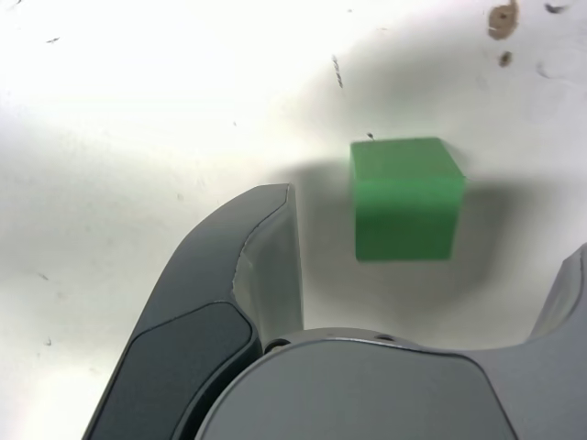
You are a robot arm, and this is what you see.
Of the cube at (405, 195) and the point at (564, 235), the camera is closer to the cube at (405, 195).
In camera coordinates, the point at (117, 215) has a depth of 19.9 cm.
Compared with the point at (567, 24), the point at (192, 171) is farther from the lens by 4.9 cm.
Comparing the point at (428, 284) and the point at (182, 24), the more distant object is the point at (428, 284).
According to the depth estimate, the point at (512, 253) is 18.9 cm from the camera.
